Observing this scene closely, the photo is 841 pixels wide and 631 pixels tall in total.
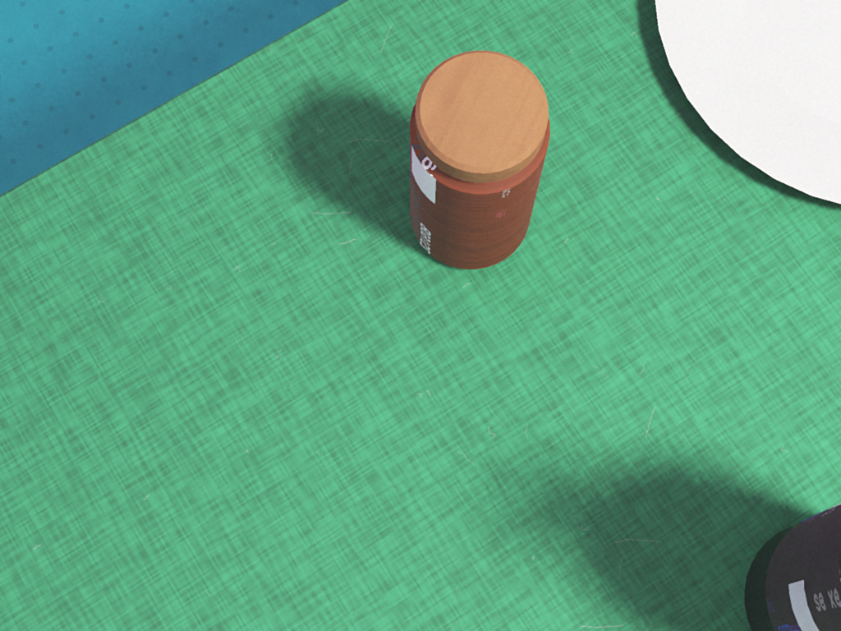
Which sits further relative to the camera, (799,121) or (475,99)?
(799,121)

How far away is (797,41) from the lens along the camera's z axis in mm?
718

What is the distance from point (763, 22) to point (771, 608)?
0.312 meters

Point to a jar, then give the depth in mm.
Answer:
[476,158], 562 mm

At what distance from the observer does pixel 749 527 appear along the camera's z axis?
65.2 cm

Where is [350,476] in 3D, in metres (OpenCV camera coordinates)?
(-0.034, 0.078, 0.658)

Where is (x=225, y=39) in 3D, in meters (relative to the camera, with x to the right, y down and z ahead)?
(-0.243, -0.344, 1.688)

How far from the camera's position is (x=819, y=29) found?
0.720 meters

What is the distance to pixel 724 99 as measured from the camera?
697 millimetres

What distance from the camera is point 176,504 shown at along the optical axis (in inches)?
25.75

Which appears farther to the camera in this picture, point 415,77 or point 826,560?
point 415,77

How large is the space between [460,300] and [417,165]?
11.0 centimetres

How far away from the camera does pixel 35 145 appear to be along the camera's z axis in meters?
1.648

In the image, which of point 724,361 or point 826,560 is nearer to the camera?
point 826,560

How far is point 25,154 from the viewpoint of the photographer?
5.396 feet

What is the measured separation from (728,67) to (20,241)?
37.6 centimetres

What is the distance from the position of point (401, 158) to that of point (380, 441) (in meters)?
0.149

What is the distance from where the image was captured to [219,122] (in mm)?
708
